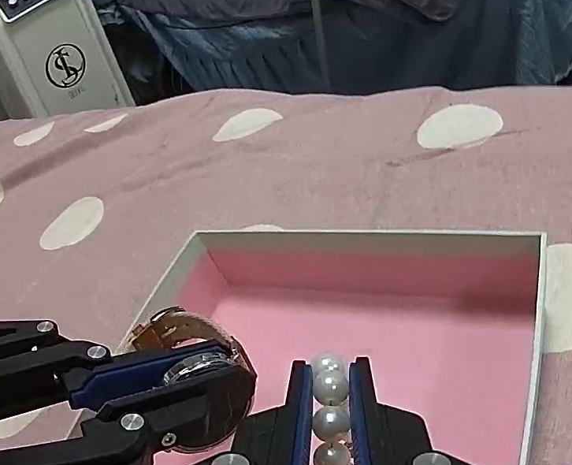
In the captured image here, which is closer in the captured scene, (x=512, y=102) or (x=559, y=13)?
(x=512, y=102)

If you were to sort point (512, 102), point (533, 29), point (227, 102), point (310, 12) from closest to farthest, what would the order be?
point (512, 102)
point (227, 102)
point (533, 29)
point (310, 12)

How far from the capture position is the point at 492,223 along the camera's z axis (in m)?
0.269

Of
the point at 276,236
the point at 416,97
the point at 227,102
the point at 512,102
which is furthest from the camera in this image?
the point at 227,102

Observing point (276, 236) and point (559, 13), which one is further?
point (559, 13)

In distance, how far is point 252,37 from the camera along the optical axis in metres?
1.101

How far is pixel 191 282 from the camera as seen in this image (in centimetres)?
28.7

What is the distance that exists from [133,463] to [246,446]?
4.5 centimetres

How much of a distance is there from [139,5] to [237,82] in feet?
2.071

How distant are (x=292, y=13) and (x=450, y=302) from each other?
843mm

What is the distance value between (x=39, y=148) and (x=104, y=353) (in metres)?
0.496

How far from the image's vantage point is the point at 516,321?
0.217 m

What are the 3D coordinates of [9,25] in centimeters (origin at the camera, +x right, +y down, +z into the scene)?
(-81.3, -59.6, 114.1)

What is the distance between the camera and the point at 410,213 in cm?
30.3

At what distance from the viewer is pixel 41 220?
45.2cm

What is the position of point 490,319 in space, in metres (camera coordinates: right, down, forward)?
(0.102, 0.044, 0.224)

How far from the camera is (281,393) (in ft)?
0.787

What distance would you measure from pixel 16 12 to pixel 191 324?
137.5cm

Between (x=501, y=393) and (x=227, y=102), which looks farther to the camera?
(x=227, y=102)

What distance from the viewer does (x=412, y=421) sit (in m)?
0.094

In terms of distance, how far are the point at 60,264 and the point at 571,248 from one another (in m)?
0.384

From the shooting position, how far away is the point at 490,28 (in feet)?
2.324

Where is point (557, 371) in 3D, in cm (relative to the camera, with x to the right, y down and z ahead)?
(12.3, 6.4, 18.9)
